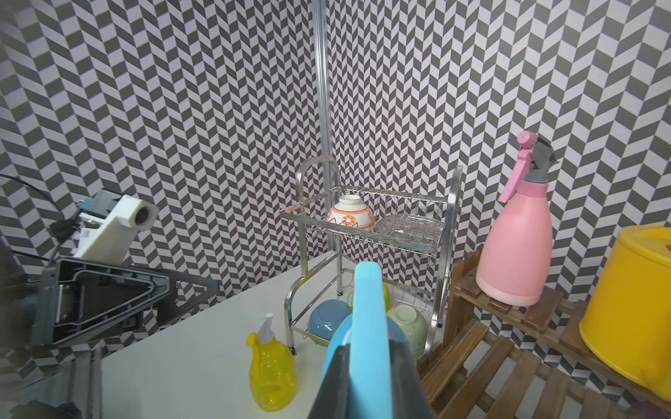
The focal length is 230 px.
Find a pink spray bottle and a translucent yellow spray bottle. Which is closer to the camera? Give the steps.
Pink spray bottle: at (513, 266), depth ≈ 29.3 cm
Translucent yellow spray bottle: at (271, 370), depth ≈ 43.5 cm
Compare the depths: 29.3 < 43.5
Closer: pink spray bottle
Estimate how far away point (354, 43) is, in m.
0.659
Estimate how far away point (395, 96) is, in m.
0.618
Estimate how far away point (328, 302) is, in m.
0.577
